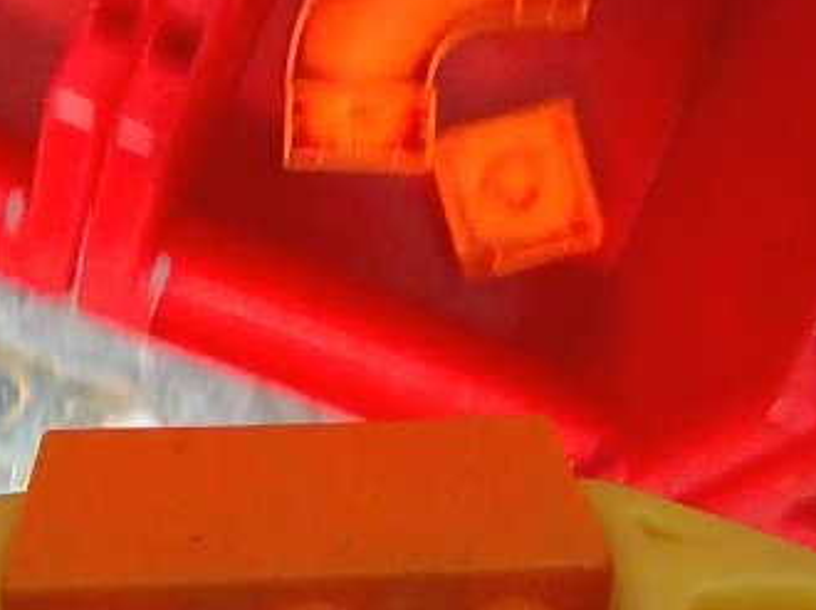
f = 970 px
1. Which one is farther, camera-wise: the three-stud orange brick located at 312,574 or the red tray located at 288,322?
the red tray
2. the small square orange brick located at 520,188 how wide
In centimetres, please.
around 3.2 cm
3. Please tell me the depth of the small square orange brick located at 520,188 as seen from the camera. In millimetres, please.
around 211 mm
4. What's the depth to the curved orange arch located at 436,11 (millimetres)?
around 204 mm
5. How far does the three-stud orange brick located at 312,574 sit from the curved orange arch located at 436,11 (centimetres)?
around 15.0 cm
